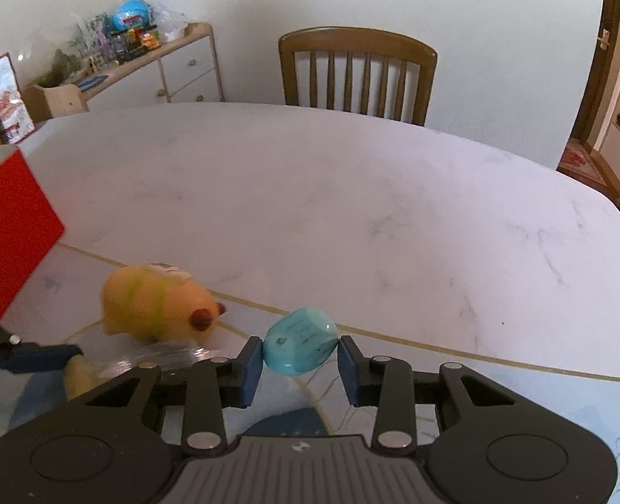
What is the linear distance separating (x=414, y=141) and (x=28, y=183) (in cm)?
40.5

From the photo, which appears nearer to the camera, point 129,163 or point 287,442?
point 287,442

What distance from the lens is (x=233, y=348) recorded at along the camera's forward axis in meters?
0.190

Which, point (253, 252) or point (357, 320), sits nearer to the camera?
point (357, 320)

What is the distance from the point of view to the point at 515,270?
222 millimetres

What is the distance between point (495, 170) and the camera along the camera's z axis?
31.2 cm

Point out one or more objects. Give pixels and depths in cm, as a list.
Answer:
- pig [151, 303]: 16.1 cm
- wooden chair [358, 40]: 74.9 cm
- sideboard [164, 68]: 75.8 cm
- white marble table [347, 203]: 27.6 cm
- teal rounded toy [301, 340]: 13.2 cm

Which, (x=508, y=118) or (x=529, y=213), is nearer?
(x=529, y=213)

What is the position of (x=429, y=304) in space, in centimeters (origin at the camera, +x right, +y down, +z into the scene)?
(8.0, 3.5, 20.7)

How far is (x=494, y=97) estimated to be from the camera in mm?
831

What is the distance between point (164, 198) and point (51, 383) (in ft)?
0.649

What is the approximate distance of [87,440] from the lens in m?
0.045

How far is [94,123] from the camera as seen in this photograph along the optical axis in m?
0.463

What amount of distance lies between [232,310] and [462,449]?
0.179 m

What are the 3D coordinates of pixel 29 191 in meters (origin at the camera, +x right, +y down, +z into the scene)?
(-0.259, -0.061, 0.214)

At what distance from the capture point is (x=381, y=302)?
0.688ft

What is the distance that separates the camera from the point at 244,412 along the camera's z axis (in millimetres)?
162

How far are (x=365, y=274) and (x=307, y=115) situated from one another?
0.255 meters
